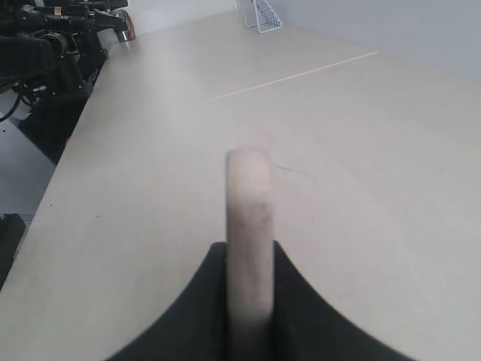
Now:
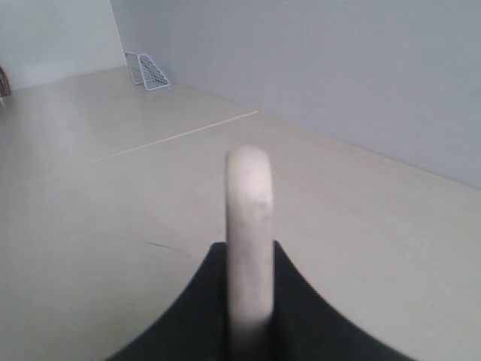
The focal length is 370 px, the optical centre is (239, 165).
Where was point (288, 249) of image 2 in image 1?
[414, 180]
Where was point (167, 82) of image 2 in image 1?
[279, 24]
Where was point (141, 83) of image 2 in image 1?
[254, 26]
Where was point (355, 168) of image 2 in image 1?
out of view
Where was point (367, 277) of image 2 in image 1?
out of view
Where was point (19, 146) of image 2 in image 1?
[153, 83]
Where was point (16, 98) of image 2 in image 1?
[140, 42]
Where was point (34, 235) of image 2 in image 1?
[178, 154]
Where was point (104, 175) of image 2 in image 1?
[229, 110]
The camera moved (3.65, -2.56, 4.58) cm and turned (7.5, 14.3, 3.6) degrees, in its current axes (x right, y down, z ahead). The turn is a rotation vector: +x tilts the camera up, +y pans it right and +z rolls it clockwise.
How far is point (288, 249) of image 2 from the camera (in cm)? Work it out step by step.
Match in image 1: (414, 180)
Lens distortion: small
With the camera's turn undone = (414, 180) rotated by (-7.5, -14.3, -3.6) degrees = (314, 219)
Parallax in y = 219 - 249 = -30 px
Pixels from centre = 219 - 165 = 54 px
Depth = (focal length * move down - pixels from centre * move ahead) / parallax = (370 * (-2.56) - 54 * 4.58) / (-30) = (-947.2 - 247.32) / (-30) = -1194.52 / (-30) = 39.8 cm
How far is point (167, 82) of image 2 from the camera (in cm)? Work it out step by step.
Match in image 1: (279, 24)
Lens distortion: small
With the camera's turn undone = (279, 24) rotated by (-7.5, -14.3, -3.6) degrees = (179, 77)
Parallax in x = 179 - 167 = 12 px
Pixels from centre = 179 - 239 = -60 px
Depth = (focal length * move right - pixels from centre * move ahead) / parallax = (370 * 3.65 - (-60) * 4.58) / 12 = (1350.5 - (-274.8)) / 12 = 1625.3 / 12 = 135.4 cm
